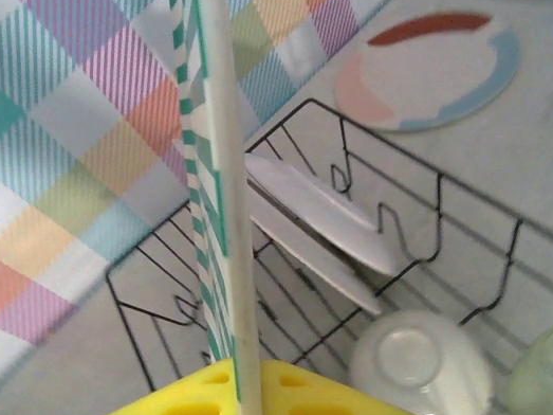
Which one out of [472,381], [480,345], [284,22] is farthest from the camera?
[284,22]

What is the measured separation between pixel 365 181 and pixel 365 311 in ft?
0.613

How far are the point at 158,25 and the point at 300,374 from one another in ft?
1.896

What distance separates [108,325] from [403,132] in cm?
49.9

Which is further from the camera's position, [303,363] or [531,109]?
[531,109]

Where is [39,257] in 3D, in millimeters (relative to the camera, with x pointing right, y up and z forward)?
(-345, -73, 580)

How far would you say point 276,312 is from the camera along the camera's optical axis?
0.491 m

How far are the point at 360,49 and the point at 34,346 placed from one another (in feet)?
2.387

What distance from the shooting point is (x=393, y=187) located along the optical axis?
0.534m

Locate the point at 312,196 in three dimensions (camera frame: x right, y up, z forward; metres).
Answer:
(0.031, 0.009, 0.367)

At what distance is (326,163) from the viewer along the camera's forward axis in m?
0.605

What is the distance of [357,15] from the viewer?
0.780m

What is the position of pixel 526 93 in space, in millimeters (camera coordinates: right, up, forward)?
(312, 142, 541)

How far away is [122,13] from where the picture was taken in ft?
1.721

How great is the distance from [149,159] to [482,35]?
52.4 cm

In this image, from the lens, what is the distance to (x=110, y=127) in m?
0.572

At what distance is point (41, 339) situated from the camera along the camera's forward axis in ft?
2.070

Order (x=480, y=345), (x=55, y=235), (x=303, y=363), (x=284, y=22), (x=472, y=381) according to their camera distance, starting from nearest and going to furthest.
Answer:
(x=472, y=381)
(x=480, y=345)
(x=303, y=363)
(x=55, y=235)
(x=284, y=22)

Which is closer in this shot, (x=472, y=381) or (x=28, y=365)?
(x=472, y=381)

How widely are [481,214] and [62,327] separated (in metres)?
0.605

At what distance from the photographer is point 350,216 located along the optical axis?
1.250 ft

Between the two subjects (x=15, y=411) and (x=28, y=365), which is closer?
(x=15, y=411)

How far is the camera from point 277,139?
679 millimetres
